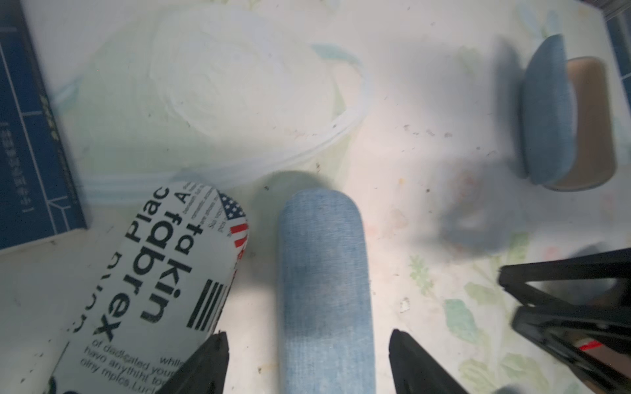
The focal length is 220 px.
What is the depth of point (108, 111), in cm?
14.3
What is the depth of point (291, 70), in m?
0.189
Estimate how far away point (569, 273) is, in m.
0.151
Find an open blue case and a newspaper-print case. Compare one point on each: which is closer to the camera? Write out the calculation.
Open blue case: at (553, 116), depth ≈ 23.0 cm
Newspaper-print case: at (153, 273), depth ≈ 10.9 cm
Depths: 10.9 < 23.0
Closer to the camera: newspaper-print case
